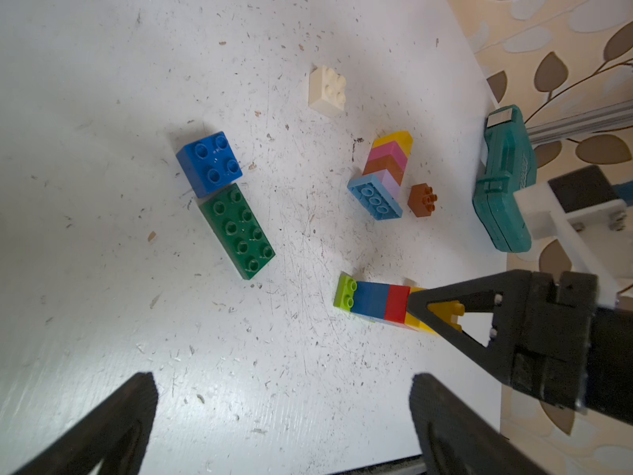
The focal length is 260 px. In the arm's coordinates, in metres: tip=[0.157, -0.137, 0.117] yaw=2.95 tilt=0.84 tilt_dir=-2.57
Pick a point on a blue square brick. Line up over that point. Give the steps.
Blue square brick: at (207, 159)
Going straight down, the gripper lands at: (182, 327)
Offset right in the image ~ 0.007 m
Offset up in the image ~ 0.105 m
Image right, in the arm's axes = (cos(yaw), sin(yaw)) = (cos(2.95), sin(2.95)) = (-0.982, 0.190)
Image up, in the arm's axes = (-sin(yaw), cos(yaw)) = (-0.190, -0.982)
Move = offset right * image right + offset up * image up = 0.007 * (-0.982, 0.190) + 0.105 * (-0.190, -0.982) = (-0.027, -0.102) m
New position = tip + move = (0.157, -0.137) + (-0.027, -0.102) = (0.130, -0.239) m
Length of the move = sqrt((-0.027)**2 + (-0.102)**2) = 0.106 m
Lined up to begin with (within 0.02 m)? 0.106 >= 0.02, so no
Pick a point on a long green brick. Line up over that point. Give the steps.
Long green brick: at (228, 213)
Going straight down, the gripper lands at: (182, 327)
Offset right in the image ~ 0.027 m
Offset up in the image ~ 0.075 m
Image right, in the arm's axes = (cos(yaw), sin(yaw)) = (cos(2.95), sin(2.95)) = (-0.982, 0.190)
Image up, in the arm's axes = (-sin(yaw), cos(yaw)) = (-0.190, -0.982)
Move = offset right * image right + offset up * image up = 0.027 * (-0.982, 0.190) + 0.075 * (-0.190, -0.982) = (-0.041, -0.069) m
New position = tip + move = (0.157, -0.137) + (-0.041, -0.069) = (0.116, -0.206) m
Length of the move = sqrt((-0.041)**2 + (-0.069)**2) = 0.080 m
Lined up to begin with (within 0.02 m)? 0.080 >= 0.02, so no
